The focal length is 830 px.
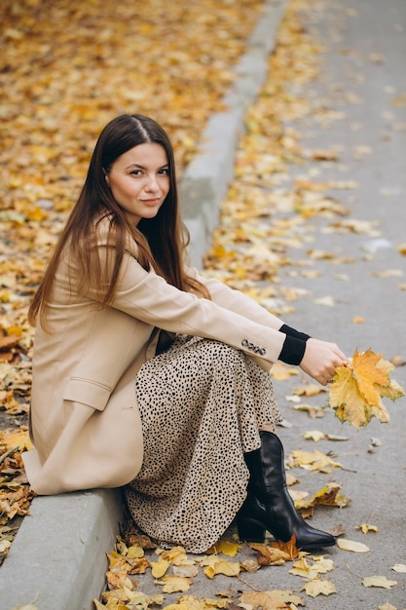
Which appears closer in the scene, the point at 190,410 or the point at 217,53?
the point at 190,410

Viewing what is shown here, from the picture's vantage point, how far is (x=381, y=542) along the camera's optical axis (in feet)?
9.26

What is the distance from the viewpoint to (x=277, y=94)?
883 cm

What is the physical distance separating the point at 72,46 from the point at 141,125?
7.22 m

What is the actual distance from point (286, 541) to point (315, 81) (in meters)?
7.54

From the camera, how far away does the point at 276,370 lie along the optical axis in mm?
4023

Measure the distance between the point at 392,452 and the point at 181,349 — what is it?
1134mm

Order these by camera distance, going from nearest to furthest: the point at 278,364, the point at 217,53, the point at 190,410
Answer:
the point at 190,410 < the point at 278,364 < the point at 217,53

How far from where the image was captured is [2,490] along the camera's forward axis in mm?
2848

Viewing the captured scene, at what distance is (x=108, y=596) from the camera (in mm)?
2457

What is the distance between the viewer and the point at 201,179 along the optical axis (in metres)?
5.87

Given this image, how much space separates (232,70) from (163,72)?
74cm

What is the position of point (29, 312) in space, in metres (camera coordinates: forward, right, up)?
(2.82, -0.59, -0.02)

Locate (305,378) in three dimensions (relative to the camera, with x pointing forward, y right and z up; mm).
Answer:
(3961, 487, -350)

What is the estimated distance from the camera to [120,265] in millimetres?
2609

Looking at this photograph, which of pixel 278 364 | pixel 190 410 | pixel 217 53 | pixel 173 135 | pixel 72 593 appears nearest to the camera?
pixel 72 593

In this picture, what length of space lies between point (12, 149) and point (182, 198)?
192cm

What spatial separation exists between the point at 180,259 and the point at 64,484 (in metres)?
0.90

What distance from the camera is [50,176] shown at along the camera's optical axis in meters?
6.18

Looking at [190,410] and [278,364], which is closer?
[190,410]

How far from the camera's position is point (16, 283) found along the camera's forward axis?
4.54 m

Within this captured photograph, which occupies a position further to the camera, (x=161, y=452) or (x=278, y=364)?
(x=278, y=364)

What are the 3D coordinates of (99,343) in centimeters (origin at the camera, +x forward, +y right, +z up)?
(267, -33, -12)
